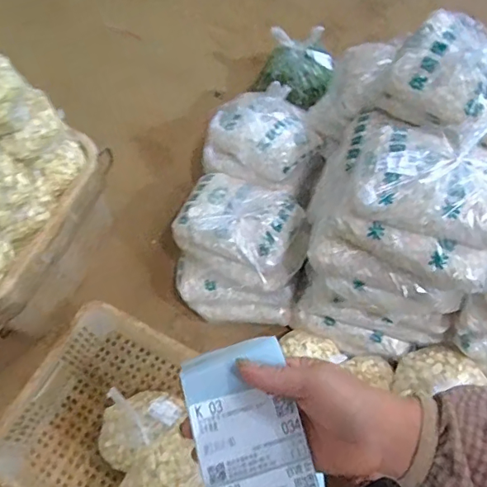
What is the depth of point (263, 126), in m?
1.178
